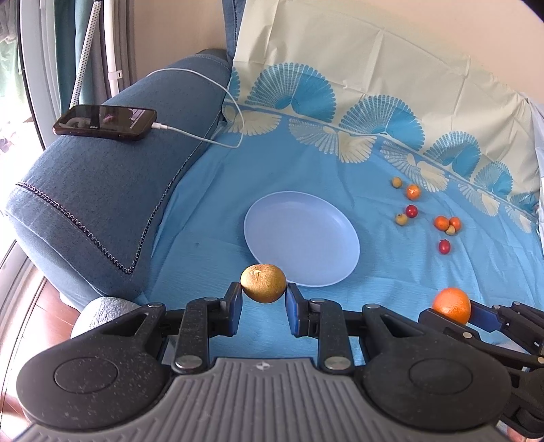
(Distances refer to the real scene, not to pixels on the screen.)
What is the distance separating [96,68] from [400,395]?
968 mm

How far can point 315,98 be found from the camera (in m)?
0.65

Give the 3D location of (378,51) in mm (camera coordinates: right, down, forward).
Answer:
(317, -496, 530)

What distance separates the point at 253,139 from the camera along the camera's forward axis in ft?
1.99

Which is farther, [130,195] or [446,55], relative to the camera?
[446,55]

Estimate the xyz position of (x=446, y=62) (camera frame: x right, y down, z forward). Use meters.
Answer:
(0.552, -0.504, 0.495)

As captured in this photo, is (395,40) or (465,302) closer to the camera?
(465,302)

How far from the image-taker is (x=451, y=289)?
153 millimetres

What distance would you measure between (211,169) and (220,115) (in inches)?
9.28

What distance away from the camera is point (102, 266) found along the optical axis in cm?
23.7

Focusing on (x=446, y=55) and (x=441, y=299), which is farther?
(x=446, y=55)

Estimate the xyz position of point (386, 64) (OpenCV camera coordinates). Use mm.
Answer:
(344, -467, 550)

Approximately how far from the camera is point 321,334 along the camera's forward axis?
76 millimetres

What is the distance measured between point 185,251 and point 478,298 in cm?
58.8

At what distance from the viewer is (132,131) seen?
0.29m

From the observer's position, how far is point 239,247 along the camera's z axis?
0.39 metres

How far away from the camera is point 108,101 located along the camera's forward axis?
0.35 m

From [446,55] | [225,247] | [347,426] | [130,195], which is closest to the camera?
[347,426]

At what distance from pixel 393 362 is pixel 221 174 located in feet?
1.57

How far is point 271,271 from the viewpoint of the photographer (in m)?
0.14

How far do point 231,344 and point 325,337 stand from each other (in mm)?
259

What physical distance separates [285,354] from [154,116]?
37.8 cm

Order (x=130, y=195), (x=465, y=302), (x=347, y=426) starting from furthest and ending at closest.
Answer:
(x=130, y=195) > (x=465, y=302) > (x=347, y=426)
